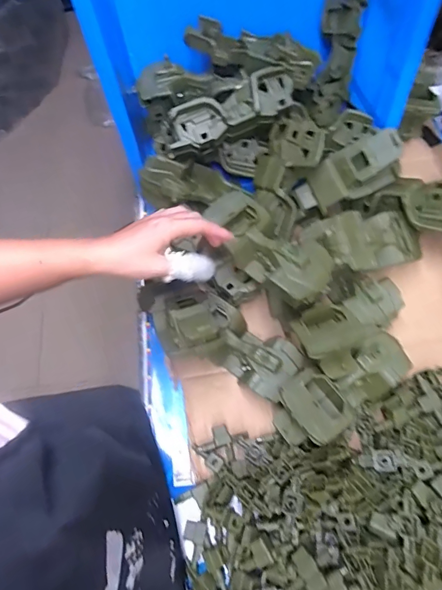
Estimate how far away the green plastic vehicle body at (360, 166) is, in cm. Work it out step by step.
Opposite edges: (312, 193), (402, 145)
Actual size ≈ 14.7 cm
Apparent size = √((402 - 312)² + (193 - 145)²) = 102 px
Focal length ≈ 370 px
Distance = focal length · actual size / apparent size = 370 · 14.7 / 102 = 53.3 cm
